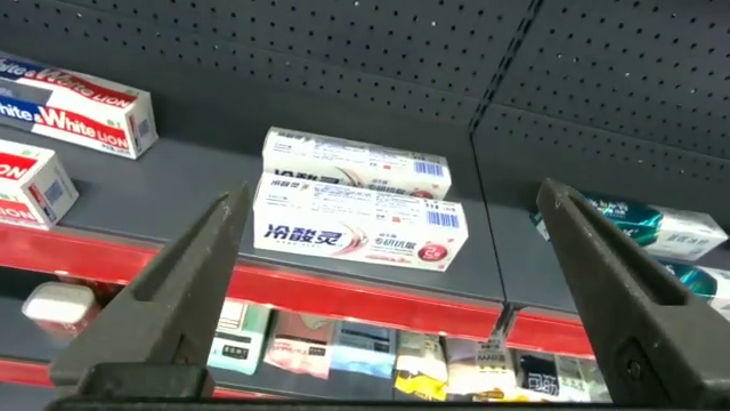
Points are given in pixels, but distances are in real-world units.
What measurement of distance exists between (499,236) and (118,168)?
405mm

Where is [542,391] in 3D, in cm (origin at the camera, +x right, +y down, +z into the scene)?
(30.3, 31.8, 64.1)

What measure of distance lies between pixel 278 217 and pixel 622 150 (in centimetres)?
56.6

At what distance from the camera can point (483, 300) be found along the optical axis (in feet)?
1.172

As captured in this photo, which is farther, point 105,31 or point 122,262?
point 105,31

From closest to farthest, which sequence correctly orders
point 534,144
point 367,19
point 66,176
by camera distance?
1. point 66,176
2. point 367,19
3. point 534,144

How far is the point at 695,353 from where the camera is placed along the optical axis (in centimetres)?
6.8

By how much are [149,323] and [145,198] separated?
32.7 centimetres

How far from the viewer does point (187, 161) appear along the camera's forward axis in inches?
15.74

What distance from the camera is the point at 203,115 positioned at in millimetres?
460

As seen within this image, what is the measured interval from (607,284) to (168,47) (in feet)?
1.879

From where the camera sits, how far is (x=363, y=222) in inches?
12.51

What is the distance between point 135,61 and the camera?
50.8cm

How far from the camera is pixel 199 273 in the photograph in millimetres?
90

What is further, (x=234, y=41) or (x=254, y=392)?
(x=254, y=392)

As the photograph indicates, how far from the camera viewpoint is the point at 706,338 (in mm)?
71

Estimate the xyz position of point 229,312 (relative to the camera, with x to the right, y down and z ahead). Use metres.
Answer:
(-0.231, 0.186, 0.648)
